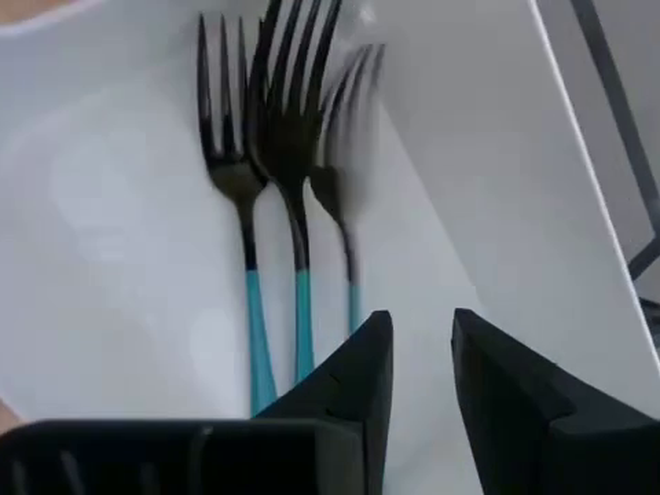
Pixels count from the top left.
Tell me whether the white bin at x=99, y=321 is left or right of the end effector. left
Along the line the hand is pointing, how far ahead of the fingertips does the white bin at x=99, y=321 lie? roughly 0.030 meters
